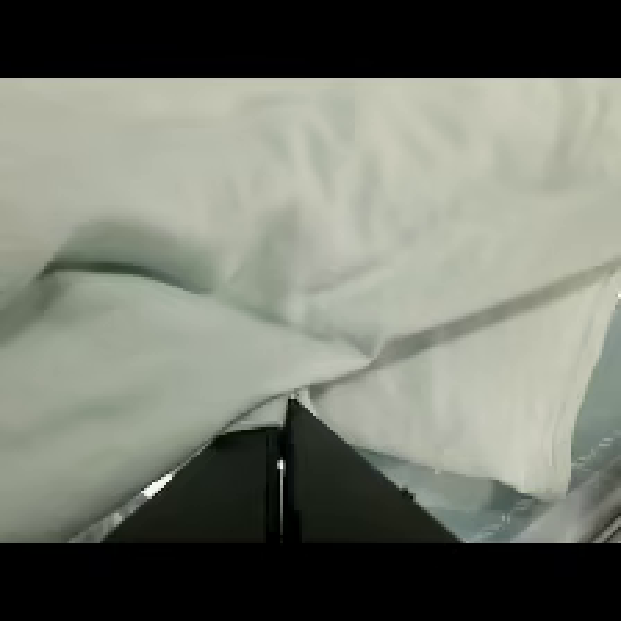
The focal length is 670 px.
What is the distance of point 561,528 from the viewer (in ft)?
1.39

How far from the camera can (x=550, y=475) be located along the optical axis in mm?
394

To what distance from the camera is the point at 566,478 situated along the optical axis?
41.0cm

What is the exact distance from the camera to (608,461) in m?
0.45

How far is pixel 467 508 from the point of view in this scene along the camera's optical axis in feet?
1.16

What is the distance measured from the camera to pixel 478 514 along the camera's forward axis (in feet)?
1.19

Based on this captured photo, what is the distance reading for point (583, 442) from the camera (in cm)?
42.5

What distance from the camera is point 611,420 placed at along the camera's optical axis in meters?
0.45

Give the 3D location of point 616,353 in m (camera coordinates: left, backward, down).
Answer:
(-0.212, -0.431, 0.021)

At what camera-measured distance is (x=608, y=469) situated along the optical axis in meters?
0.45
